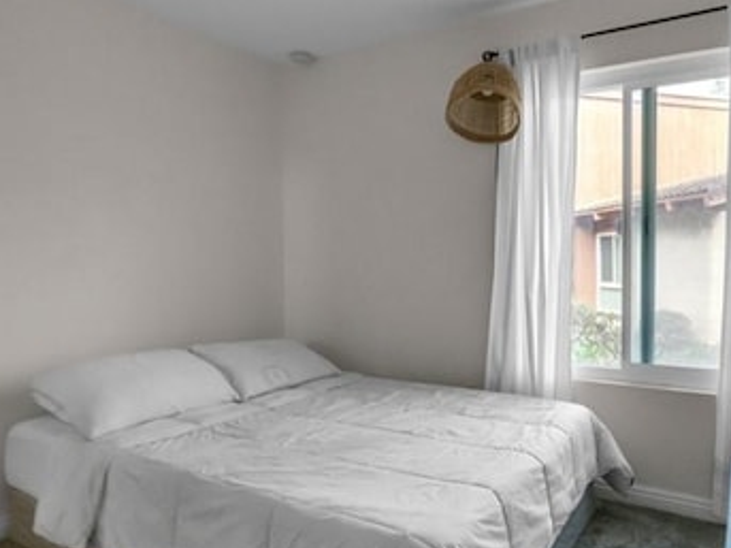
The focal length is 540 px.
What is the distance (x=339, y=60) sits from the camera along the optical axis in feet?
12.3

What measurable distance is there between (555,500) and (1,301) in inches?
101

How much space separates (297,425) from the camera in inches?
92.5

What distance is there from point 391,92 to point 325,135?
56 cm

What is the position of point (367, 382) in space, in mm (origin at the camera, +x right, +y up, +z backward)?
(30, -652, -3178)

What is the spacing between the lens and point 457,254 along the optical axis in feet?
10.6

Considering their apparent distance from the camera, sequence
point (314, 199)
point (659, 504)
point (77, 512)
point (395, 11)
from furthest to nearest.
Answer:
1. point (314, 199)
2. point (395, 11)
3. point (659, 504)
4. point (77, 512)

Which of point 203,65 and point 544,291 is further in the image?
point 203,65

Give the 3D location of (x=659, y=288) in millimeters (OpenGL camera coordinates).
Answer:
(1537, -82, -2693)

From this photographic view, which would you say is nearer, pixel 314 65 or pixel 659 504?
pixel 659 504

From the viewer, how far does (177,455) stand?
198 cm

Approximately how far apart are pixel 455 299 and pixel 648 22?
1731mm

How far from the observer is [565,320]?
108 inches

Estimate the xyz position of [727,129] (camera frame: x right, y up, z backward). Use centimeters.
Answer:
(173, 68, -249)

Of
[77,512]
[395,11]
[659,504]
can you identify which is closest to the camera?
[77,512]

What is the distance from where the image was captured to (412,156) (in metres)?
3.40

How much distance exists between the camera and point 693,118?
2656 mm

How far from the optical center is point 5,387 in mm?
2627

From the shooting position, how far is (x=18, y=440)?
2487mm

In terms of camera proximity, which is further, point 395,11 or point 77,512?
point 395,11

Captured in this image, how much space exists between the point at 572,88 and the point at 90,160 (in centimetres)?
250

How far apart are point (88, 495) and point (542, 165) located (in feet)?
8.29

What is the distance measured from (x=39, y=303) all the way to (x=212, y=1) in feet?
5.93
